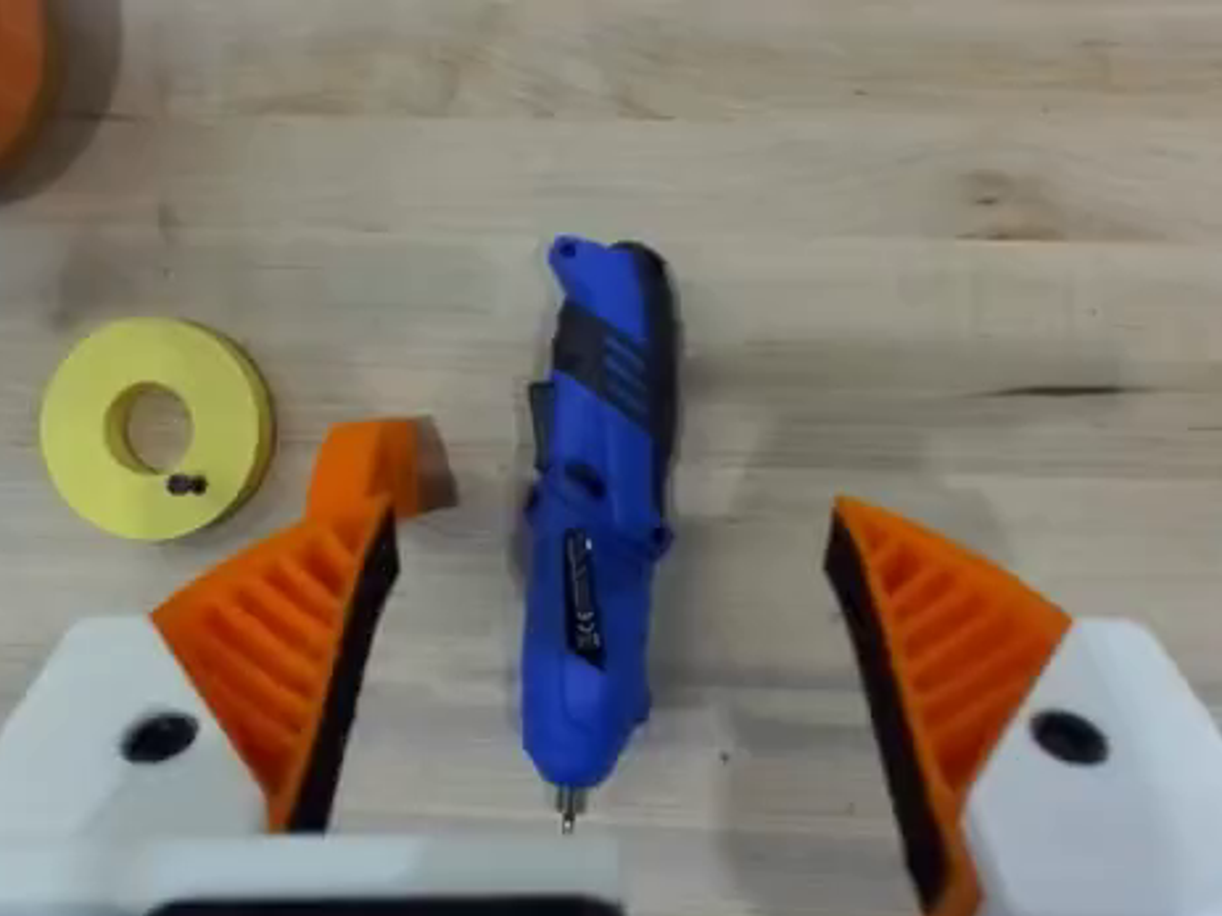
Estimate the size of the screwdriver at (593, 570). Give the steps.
Real span ≈ 21.7 cm
Edge pixels: (577, 815), (616, 243)
Span in the image = √((616 - 577)² + (815 - 243)²) = 573 px
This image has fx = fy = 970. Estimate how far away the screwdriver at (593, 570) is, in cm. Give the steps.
Depth = focal length × real span / span in the image = 970 × 21.7 / 573 = 36.7 cm
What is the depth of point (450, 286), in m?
0.388
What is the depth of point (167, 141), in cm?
39.2
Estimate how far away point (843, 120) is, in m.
0.377
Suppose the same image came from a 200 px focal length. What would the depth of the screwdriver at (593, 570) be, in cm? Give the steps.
Depth = focal length × real span / span in the image = 200 × 21.7 / 573 = 7.6 cm
